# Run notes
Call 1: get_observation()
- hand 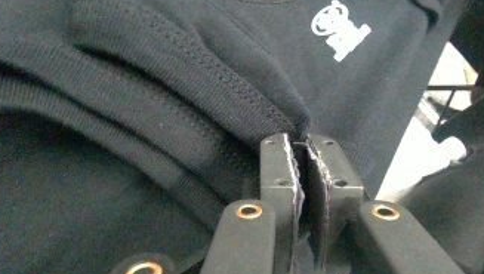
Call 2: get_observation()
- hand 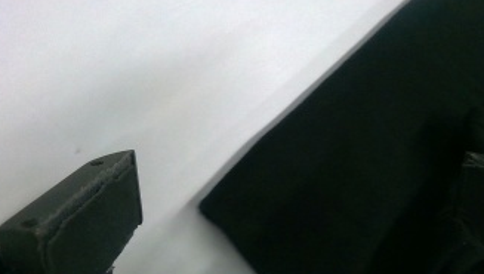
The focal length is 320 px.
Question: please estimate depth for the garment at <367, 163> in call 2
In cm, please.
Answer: 15 centimeters

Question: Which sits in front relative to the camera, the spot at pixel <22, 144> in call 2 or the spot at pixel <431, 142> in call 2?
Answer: the spot at pixel <22, 144> in call 2

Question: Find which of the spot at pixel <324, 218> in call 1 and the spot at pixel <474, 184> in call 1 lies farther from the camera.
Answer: the spot at pixel <474, 184> in call 1

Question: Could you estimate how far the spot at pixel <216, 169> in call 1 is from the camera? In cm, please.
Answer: 10 centimeters

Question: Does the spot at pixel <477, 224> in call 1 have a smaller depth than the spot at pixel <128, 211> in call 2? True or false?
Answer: false

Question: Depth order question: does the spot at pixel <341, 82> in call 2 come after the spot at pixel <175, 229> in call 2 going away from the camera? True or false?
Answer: true

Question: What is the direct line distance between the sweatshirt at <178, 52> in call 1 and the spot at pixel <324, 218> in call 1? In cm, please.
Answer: 6 centimeters

